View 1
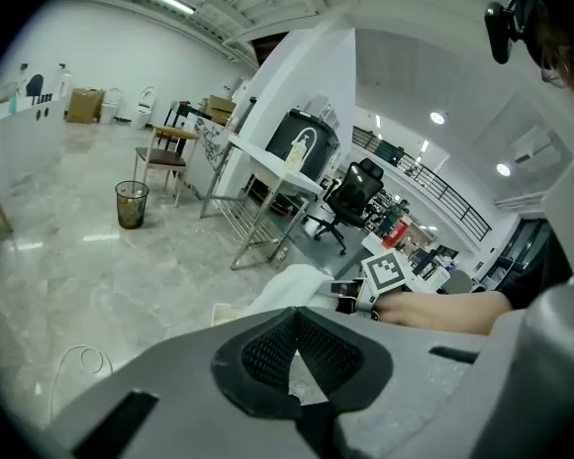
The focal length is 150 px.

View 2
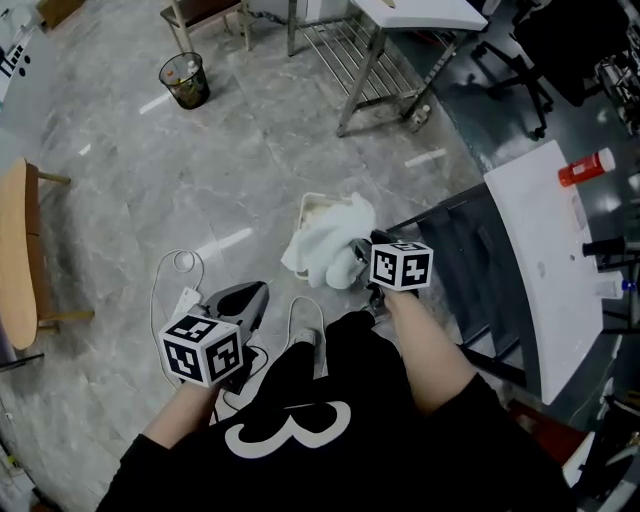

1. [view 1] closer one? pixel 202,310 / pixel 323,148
Pixel 202,310 is nearer.
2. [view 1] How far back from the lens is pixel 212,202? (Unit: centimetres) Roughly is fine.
Somewhere near 167 cm.
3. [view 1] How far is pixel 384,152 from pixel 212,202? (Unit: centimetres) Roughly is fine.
I get 693 cm.
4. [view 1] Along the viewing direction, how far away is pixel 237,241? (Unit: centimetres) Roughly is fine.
Maybe 136 cm.
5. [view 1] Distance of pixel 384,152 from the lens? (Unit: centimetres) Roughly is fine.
Maybe 534 cm.
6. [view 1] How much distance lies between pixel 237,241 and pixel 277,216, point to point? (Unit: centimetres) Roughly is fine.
It comes to 49 cm.
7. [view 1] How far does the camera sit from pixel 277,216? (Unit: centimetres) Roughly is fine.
Estimated at 155 cm.
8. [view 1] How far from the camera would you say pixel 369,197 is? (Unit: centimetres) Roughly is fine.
Somewhere near 178 cm.
